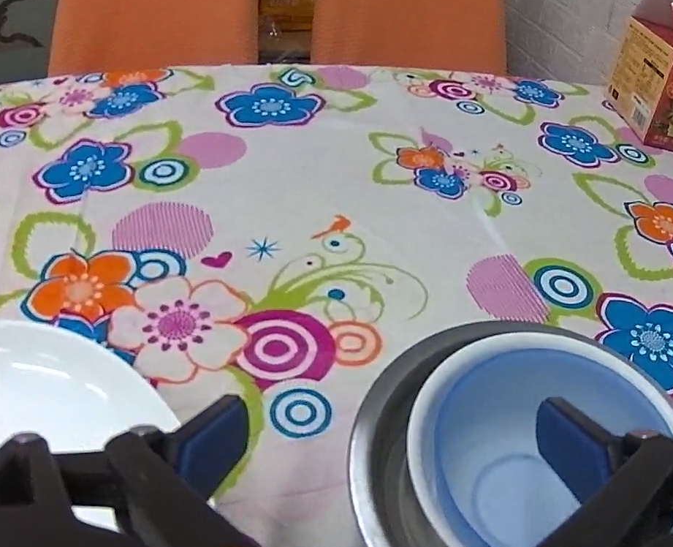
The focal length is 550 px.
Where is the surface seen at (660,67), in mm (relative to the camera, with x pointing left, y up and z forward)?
(-319, 209, 446)

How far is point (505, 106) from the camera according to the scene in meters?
0.507

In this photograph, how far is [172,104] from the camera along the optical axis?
0.443m

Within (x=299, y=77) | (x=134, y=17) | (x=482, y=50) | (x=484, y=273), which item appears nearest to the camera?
(x=484, y=273)

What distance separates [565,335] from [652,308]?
0.136 metres

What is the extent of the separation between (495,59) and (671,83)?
56.9 centimetres

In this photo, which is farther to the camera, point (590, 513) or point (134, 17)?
point (134, 17)

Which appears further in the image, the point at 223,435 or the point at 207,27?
the point at 207,27

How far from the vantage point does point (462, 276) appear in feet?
1.030

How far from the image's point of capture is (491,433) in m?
0.216

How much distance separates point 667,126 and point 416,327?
39.5 centimetres

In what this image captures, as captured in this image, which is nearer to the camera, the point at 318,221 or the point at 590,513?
the point at 590,513

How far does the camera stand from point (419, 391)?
0.652 ft

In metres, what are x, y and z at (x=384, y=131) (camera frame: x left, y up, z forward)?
(-0.038, 0.116, 0.435)

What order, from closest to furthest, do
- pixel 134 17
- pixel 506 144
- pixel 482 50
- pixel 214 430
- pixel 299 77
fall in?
1. pixel 214 430
2. pixel 506 144
3. pixel 299 77
4. pixel 134 17
5. pixel 482 50

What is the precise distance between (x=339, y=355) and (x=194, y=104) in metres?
0.289

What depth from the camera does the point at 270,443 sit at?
22.5 centimetres

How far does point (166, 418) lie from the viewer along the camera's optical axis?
18.1 centimetres

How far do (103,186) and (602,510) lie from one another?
359 mm

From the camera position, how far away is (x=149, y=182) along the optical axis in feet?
1.168

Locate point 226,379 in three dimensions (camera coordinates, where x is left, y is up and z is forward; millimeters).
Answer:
(51, -49, 247)

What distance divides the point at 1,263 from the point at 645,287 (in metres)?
0.412

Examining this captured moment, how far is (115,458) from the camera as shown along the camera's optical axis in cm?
8.9
